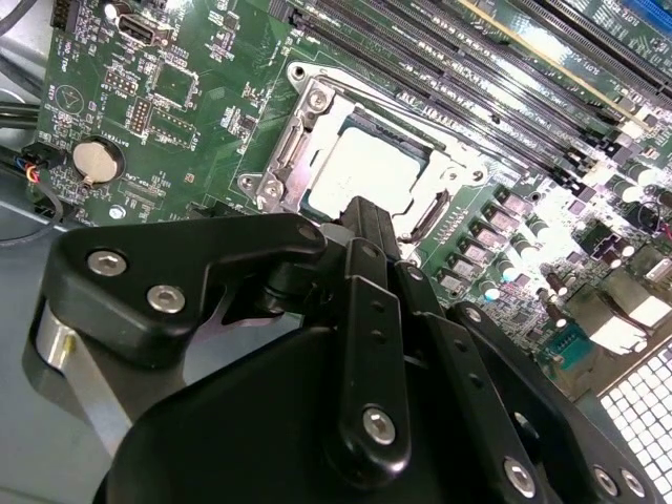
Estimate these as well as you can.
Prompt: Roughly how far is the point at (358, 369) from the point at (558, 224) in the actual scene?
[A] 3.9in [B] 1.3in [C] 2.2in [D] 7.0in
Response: [D]

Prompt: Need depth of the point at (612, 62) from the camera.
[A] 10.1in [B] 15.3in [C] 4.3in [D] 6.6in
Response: [D]

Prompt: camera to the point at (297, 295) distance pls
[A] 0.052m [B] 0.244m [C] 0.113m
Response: [C]

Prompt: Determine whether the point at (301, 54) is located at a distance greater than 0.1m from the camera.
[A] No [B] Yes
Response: [B]

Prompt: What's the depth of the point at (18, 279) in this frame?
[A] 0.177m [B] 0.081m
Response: [A]

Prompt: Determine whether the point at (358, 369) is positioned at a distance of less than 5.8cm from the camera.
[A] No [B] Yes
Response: [A]

